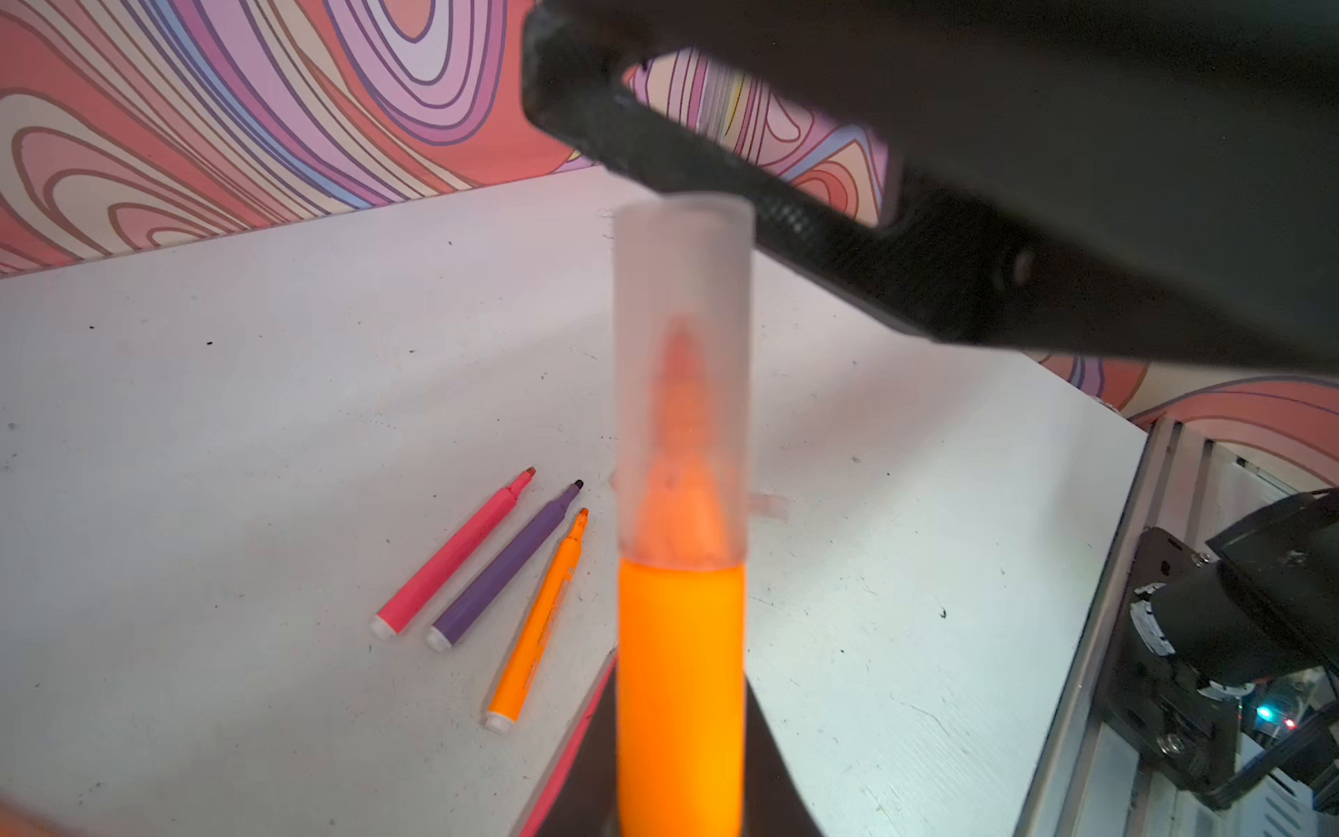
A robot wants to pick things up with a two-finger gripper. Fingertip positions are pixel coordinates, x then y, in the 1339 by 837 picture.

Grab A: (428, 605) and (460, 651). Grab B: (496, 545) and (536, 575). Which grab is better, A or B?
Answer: B

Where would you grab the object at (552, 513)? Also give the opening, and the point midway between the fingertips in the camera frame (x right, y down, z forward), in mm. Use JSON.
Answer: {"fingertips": [[492, 550], [527, 586]], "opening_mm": 32, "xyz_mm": [-101, 90, 286]}

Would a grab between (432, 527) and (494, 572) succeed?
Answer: No

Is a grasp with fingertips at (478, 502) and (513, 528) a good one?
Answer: Yes

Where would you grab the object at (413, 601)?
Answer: [[448, 534], [483, 559]]

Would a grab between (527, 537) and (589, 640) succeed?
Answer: No

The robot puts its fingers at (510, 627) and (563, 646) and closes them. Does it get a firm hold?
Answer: Yes

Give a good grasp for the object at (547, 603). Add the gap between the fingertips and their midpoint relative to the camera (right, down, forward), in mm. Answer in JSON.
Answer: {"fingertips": [[520, 598], [578, 617]], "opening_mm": 36, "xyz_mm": [-74, 108, 275]}

